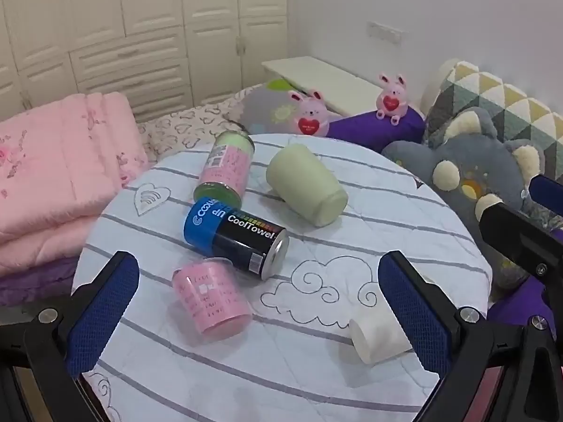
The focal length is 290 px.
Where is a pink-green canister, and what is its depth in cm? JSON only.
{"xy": [230, 158], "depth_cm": 40.1}
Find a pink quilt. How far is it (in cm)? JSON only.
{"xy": [28, 188], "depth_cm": 67.6}
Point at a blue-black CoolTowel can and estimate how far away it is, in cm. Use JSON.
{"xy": [222, 231], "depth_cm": 30.7}
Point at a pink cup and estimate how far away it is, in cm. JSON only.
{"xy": [206, 290], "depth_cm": 24.8}
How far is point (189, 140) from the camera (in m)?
1.364
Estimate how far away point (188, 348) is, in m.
0.246
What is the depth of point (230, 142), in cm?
43.2
